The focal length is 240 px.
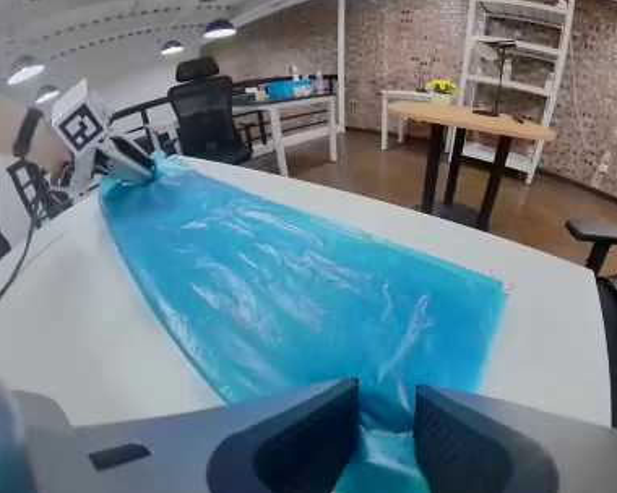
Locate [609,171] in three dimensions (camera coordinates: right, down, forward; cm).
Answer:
(335.0, -101.4, 138.9)

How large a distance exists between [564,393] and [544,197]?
273.2 centimetres

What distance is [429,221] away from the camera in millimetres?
212

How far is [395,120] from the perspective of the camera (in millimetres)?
3344

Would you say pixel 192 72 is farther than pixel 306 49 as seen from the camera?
No

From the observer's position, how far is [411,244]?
0.187m

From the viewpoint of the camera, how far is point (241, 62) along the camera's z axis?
522.0 cm

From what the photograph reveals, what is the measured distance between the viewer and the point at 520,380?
0.082 metres

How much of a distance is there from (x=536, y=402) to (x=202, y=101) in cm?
238.0

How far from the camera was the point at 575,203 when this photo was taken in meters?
1.499

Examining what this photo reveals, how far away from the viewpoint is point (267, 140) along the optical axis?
3.485 meters

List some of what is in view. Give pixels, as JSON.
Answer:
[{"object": "bag", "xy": [293, 286]}]

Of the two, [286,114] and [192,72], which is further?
[286,114]

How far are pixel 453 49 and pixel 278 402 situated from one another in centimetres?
380.5

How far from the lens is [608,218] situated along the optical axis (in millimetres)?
1233

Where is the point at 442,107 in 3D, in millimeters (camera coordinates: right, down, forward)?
(754, -876, 1232)

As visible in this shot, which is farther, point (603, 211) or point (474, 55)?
point (474, 55)

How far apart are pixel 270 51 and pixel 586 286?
19.730 ft
